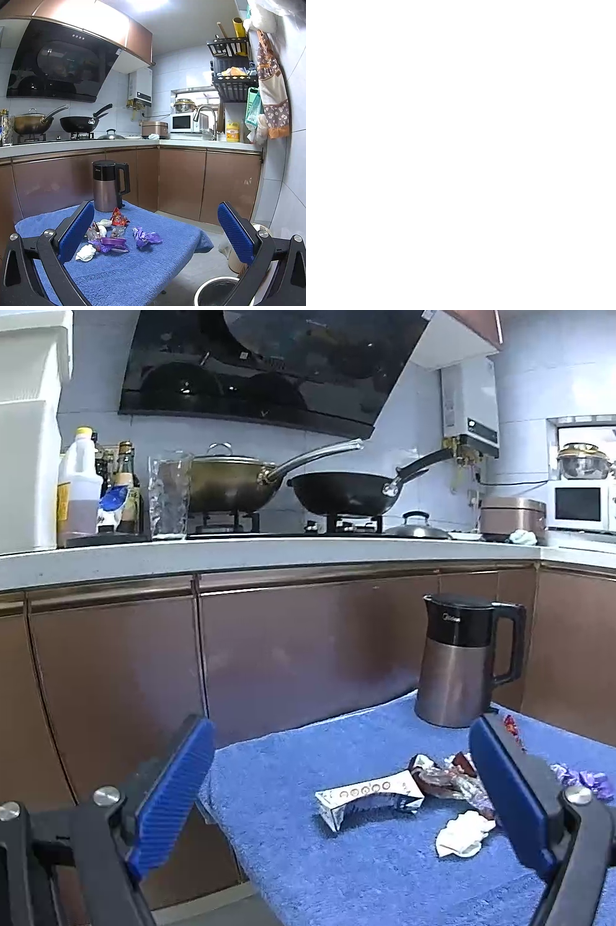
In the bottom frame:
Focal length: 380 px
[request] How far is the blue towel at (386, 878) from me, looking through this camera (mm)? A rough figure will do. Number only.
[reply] 334
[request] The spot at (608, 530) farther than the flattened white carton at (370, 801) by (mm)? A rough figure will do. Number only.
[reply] 846
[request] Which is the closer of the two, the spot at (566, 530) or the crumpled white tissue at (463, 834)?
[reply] crumpled white tissue at (463, 834)
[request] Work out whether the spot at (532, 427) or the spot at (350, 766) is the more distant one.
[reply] spot at (532, 427)
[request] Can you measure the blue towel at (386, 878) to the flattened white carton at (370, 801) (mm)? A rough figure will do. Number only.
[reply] 111
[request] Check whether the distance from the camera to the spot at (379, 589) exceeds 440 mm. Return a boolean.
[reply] true
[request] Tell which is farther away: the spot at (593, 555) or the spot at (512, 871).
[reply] spot at (593, 555)
